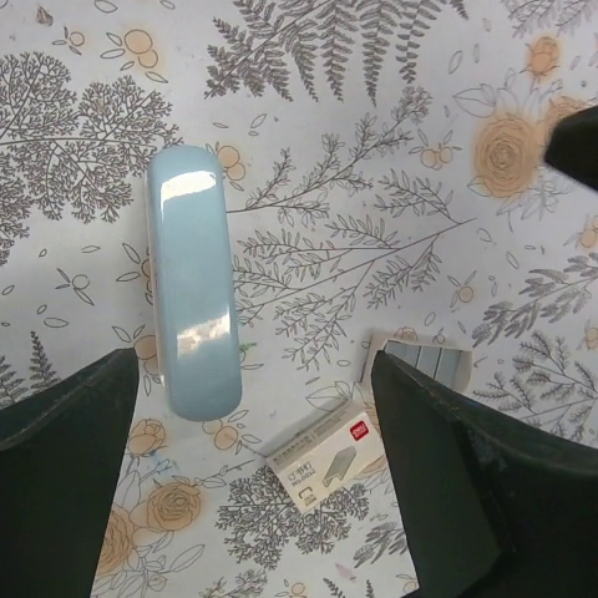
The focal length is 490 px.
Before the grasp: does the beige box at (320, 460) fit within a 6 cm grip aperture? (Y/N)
Y
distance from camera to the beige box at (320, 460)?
approximately 0.239 m
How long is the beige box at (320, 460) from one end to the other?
approximately 0.052 m
